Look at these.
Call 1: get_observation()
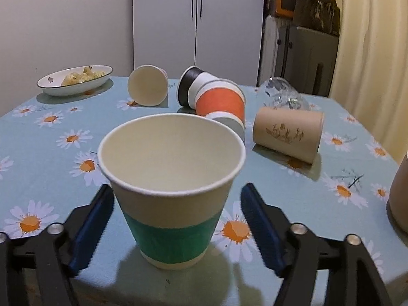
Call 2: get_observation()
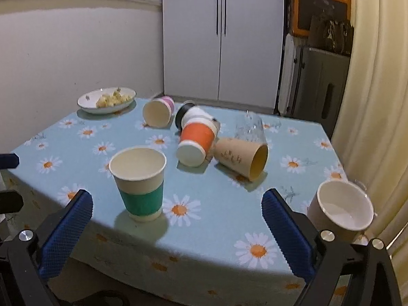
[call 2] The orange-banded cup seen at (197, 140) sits 39 cm from the camera.
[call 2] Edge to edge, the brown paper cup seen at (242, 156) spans 6 cm.
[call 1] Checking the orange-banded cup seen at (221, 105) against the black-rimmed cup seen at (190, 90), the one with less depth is the orange-banded cup.
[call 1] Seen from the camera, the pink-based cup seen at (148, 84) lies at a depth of 37 cm.
